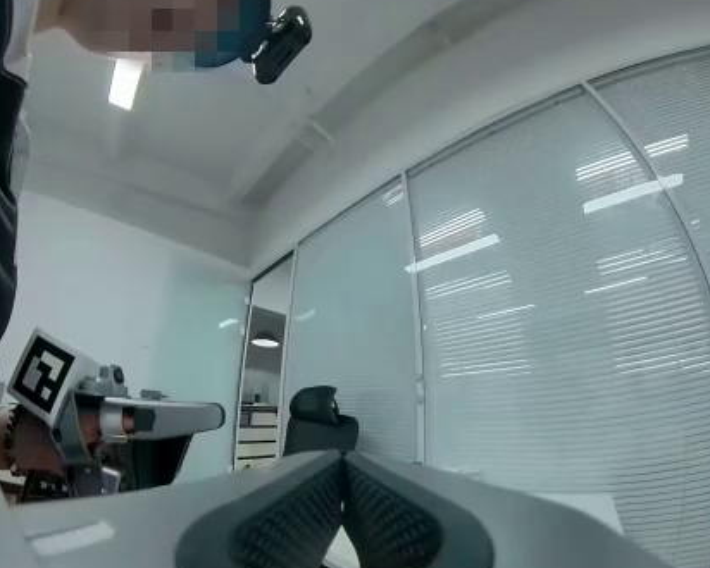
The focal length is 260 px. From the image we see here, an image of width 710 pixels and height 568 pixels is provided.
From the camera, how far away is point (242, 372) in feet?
7.765

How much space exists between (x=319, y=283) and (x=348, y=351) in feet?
1.950

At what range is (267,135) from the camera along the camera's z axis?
2.331 meters

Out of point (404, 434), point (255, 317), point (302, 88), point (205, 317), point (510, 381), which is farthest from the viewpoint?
point (255, 317)

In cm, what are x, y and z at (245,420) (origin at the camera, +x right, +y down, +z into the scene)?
(-110.3, 134.6, 224.5)

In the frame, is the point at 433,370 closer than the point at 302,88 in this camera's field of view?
Yes

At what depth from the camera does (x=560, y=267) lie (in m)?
0.802

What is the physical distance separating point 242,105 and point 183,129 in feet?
2.215

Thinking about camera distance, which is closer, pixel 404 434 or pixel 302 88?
pixel 404 434

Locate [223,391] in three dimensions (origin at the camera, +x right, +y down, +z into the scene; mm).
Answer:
(-1272, 1003, 2181)

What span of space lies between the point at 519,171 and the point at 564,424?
102.1 cm

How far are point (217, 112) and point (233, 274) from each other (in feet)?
5.321

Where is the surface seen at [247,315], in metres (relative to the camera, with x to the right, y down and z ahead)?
(-1.144, 0.318, 2.627)

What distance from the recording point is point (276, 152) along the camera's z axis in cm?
244.5

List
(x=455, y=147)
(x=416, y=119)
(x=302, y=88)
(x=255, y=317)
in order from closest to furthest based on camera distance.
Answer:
(x=455, y=147) → (x=416, y=119) → (x=302, y=88) → (x=255, y=317)

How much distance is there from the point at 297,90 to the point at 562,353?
8.282 ft

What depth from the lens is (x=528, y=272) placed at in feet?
2.901

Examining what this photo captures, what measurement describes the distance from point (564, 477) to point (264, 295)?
2.799m

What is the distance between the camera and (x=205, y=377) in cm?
211.5

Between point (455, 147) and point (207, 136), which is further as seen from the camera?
point (207, 136)

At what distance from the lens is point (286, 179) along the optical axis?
9.598ft

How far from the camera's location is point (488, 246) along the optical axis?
103.7 centimetres

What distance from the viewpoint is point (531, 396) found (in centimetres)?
72.5
